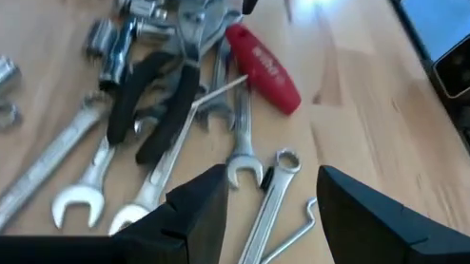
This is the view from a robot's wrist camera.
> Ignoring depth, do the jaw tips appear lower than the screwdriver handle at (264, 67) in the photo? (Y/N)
Y.
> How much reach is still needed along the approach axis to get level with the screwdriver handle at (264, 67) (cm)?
11.9 cm.
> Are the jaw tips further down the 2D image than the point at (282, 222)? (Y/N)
N.
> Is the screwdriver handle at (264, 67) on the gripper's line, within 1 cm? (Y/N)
N
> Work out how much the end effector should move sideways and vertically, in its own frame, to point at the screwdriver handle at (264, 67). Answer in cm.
Right by 0.9 cm; up by 2.1 cm.
